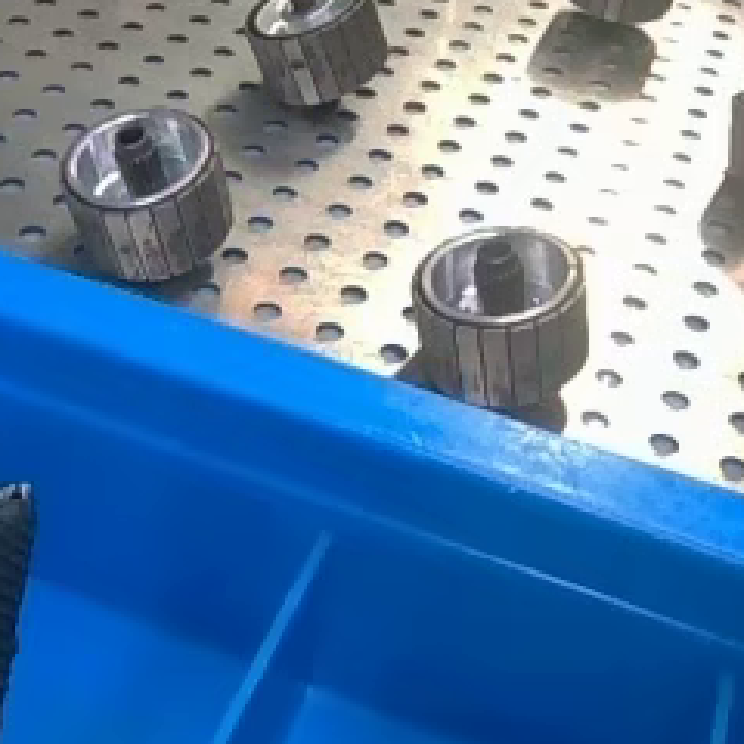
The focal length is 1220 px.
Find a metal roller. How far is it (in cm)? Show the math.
Position in the image: (144, 175)
Edge pixels: (76, 219), (220, 171)
Size in the image = sqrt((220 - 76)^2 + (219 - 171)^2) = 152 px
True size ≈ 3.5 cm
Distance = focal length * true size / size in the image = 1220 * 3.5 / 152 = 28.1 cm
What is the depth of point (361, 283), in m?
0.29
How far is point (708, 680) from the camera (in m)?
0.16
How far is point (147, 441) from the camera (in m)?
0.17
